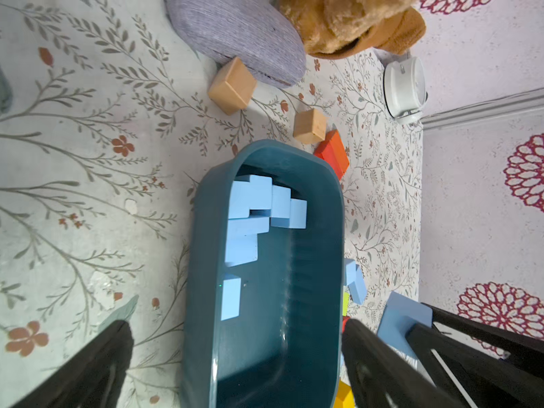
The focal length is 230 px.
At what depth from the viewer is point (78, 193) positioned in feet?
0.444

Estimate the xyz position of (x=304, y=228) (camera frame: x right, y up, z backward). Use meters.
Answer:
(0.036, -0.028, -0.276)

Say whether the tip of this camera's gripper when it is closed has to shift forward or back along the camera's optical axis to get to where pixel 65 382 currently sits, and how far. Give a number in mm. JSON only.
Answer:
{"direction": "back", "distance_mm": 46}

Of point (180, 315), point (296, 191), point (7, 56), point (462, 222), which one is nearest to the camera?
point (7, 56)

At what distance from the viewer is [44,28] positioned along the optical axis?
0.401 ft

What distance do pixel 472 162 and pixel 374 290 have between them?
1.843 feet

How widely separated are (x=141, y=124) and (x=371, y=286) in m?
0.463

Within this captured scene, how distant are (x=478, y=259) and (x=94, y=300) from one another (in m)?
0.923

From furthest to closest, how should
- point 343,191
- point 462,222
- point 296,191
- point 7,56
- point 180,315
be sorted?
1. point 462,222
2. point 343,191
3. point 296,191
4. point 180,315
5. point 7,56

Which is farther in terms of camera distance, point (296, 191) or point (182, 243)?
point (296, 191)

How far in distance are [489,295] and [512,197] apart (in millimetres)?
257

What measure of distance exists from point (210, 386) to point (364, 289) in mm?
334

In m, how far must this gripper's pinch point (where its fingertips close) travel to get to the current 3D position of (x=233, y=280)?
0.095

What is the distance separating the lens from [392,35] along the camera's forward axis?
301 mm

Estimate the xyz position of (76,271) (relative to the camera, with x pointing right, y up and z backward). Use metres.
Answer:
(-0.129, -0.042, -0.135)

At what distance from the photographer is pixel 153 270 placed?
17.1cm

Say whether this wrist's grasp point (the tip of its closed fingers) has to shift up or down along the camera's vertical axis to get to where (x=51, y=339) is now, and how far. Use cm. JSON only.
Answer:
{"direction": "down", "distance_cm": 2.9}

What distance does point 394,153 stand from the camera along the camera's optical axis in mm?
585

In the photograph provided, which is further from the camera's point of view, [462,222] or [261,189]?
[462,222]

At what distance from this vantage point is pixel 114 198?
0.151 m

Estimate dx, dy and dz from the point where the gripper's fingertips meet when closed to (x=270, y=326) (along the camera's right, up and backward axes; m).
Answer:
(0.009, -0.078, -0.161)

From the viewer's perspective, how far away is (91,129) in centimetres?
14.1

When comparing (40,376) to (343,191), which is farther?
(343,191)

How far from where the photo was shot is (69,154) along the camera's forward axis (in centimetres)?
13.2

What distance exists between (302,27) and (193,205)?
0.714 feet

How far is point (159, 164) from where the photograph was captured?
0.573ft

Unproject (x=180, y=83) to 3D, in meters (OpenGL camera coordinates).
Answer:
(-0.080, 0.097, -0.187)
